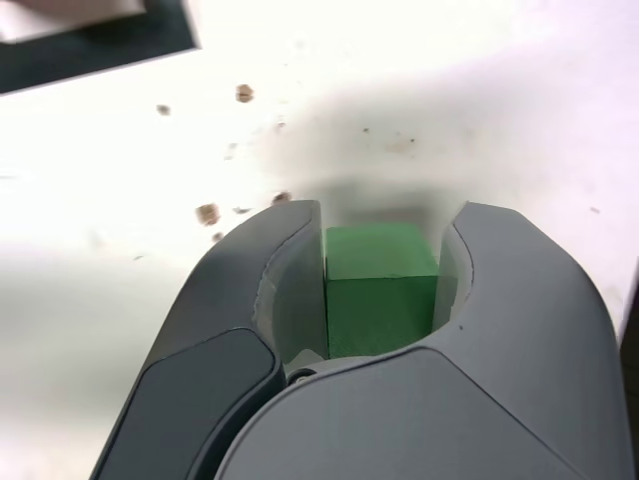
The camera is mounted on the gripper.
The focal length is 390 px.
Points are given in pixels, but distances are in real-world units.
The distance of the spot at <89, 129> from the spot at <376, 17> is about 141 mm.
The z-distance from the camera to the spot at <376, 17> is 168 mm.
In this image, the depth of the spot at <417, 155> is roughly 200 mm.
